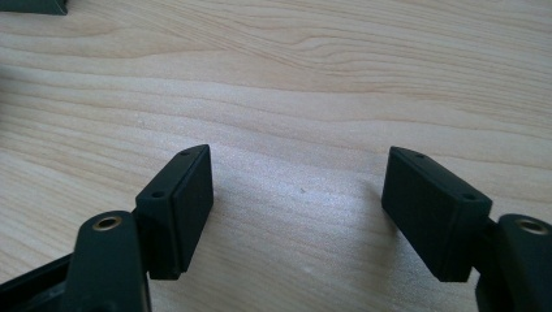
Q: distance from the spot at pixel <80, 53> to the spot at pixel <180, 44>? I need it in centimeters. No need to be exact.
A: 5 cm or so.
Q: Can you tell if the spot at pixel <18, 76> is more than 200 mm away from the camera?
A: Nope
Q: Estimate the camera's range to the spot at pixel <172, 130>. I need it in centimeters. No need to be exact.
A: Roughly 12 cm.
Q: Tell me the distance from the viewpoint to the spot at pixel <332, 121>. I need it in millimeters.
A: It's roughly 123 mm from the lens.
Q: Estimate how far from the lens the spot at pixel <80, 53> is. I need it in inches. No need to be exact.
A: Looks like 6 in.
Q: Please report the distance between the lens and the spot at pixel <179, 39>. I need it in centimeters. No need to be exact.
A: Depth: 15 cm.
